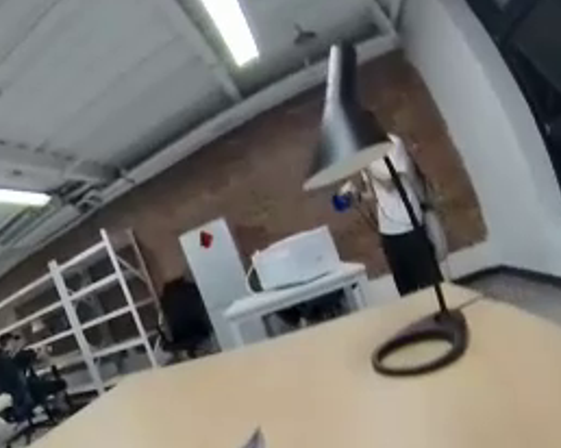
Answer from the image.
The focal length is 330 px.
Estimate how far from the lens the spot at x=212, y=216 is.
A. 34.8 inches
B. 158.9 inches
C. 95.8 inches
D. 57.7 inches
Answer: B
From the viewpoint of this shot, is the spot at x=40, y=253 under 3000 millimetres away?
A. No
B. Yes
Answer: A
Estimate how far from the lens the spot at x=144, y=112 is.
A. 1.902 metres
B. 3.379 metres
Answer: B
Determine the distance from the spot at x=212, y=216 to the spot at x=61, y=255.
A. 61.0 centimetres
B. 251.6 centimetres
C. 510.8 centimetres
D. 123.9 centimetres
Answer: B
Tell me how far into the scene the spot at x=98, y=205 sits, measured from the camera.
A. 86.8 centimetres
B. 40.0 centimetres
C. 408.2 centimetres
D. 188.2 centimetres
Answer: C
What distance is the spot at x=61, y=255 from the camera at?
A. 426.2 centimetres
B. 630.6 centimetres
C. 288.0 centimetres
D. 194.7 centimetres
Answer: A
